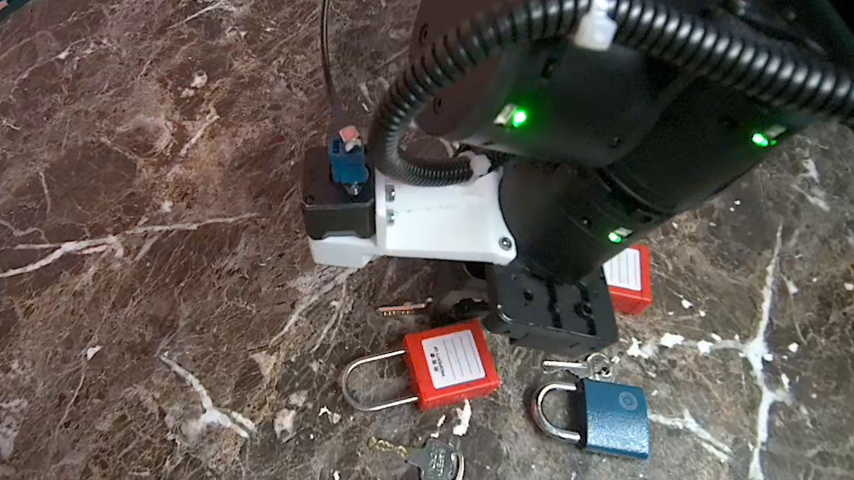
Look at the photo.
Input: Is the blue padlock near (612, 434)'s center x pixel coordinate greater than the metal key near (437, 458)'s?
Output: yes
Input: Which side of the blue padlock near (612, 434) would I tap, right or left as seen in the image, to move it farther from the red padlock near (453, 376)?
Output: left
